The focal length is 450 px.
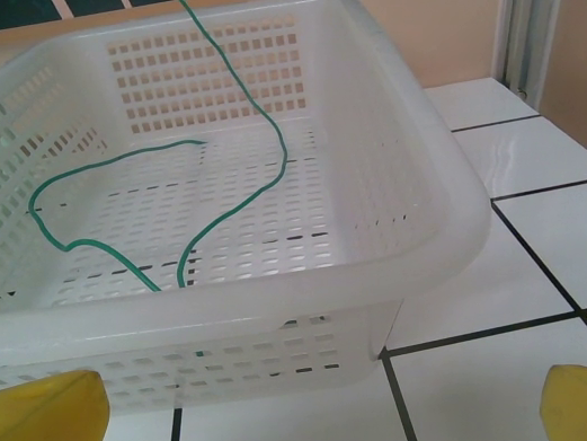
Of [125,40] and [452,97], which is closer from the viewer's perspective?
[125,40]

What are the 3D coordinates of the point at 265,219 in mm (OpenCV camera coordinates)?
(-19, -1, 307)

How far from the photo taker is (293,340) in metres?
0.15

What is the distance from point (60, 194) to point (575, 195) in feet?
1.17

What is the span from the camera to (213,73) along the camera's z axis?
0.40m

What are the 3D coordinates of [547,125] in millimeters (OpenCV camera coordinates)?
(209, -78, 357)

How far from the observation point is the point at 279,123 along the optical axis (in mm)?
418

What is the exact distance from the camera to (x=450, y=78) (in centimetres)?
47.4

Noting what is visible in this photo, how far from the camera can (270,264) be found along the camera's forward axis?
0.883ft

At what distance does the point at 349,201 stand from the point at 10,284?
0.21 meters

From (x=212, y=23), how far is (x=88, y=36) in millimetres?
106

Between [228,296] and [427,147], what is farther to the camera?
[427,147]

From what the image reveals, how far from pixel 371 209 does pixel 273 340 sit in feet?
0.39

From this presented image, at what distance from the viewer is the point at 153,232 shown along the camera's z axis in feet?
1.03

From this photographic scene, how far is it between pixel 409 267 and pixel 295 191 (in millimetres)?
223

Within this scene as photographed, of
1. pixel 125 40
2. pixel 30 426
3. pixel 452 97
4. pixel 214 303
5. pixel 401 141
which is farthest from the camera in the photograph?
pixel 452 97

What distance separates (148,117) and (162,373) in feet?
1.00

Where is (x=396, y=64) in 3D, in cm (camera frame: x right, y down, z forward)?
(5.0, -7.6, 21.7)

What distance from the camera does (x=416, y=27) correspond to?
448 millimetres

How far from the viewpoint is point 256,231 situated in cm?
29.8

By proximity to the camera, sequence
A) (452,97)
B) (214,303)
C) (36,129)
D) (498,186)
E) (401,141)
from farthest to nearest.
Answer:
(452,97) > (36,129) > (498,186) > (401,141) > (214,303)

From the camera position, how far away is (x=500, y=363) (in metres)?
0.20
